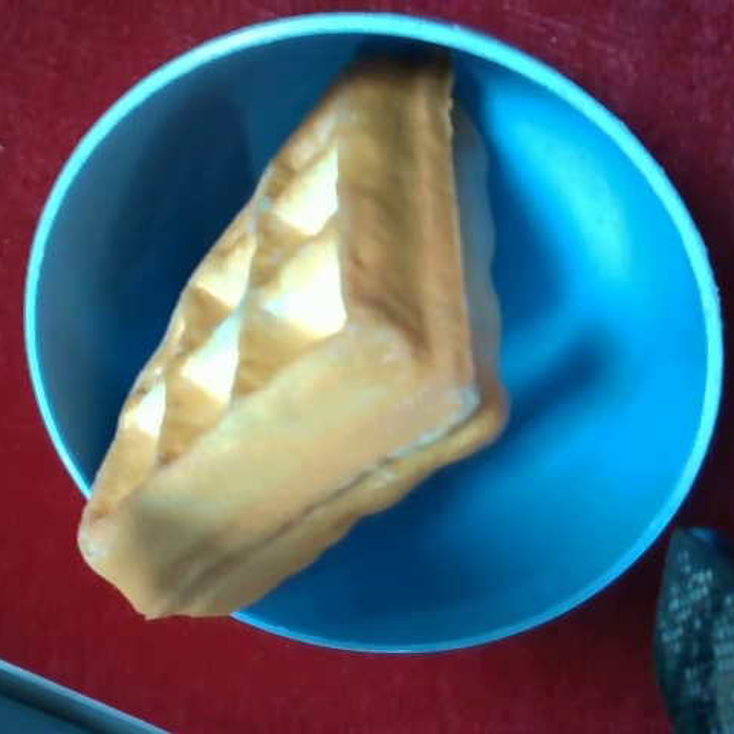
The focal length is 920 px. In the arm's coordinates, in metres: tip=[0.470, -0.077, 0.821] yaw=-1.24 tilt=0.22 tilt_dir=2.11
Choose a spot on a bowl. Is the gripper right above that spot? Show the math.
Bowl: pixel (525, 528)
Spot straight below the gripper: (319, 523)
Offset right in the picture ≈ 0.035 m
Offset up in the picture ≈ -0.026 m
Picture right, in the arm's axes = (cos(yaw), sin(yaw)) = (cos(-1.24), sin(-1.24)) = (0.325, -0.946)
Picture up, in the arm's axes = (-sin(yaw), cos(yaw)) = (0.946, 0.325)
Move = offset right × picture right + offset up × picture up = 0.035 × (0.325, -0.946) + (-0.026) × (0.946, 0.325) = (-0.013, -0.042) m
New position = tip + move = (0.470, -0.077) + (-0.013, -0.042) = (0.457, -0.119) m
Length of the move = √((-0.013)² + (-0.042)²) = 0.044 m
Lined up (within 0.02 m)? 0.044 ≥ 0.02, so no
